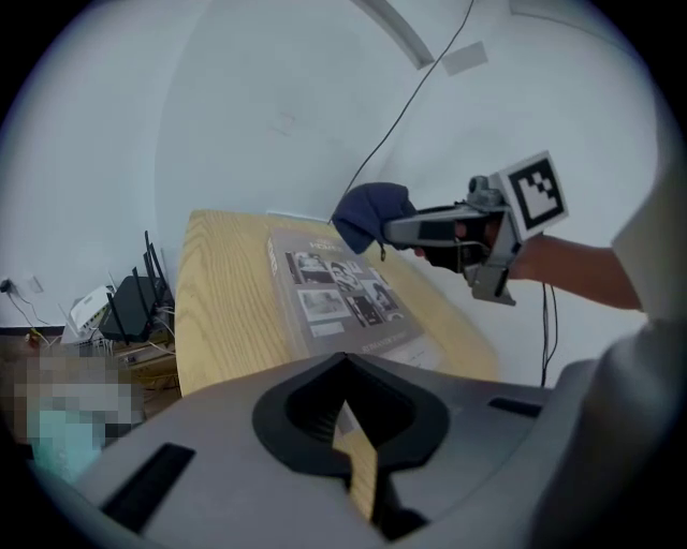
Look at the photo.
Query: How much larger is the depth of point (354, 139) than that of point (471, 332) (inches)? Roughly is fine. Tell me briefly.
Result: About 3 inches further away.
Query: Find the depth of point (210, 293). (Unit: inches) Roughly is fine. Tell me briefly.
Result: Somewhere near 6 inches.
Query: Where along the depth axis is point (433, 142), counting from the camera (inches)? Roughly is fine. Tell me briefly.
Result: 18 inches from the camera.
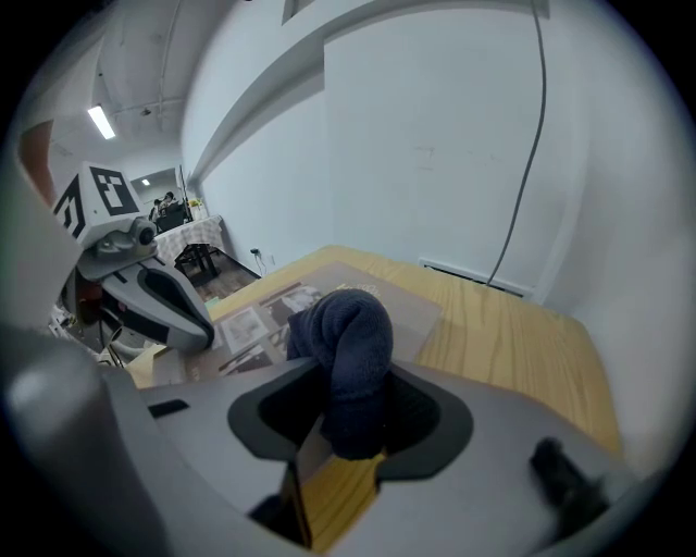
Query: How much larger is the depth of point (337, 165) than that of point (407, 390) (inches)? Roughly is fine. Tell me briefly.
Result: About 16 inches further away.
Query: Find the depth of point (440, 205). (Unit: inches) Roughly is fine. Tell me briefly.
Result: Somewhere near 14 inches.
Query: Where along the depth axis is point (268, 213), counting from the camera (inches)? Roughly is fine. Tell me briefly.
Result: 40 inches from the camera.
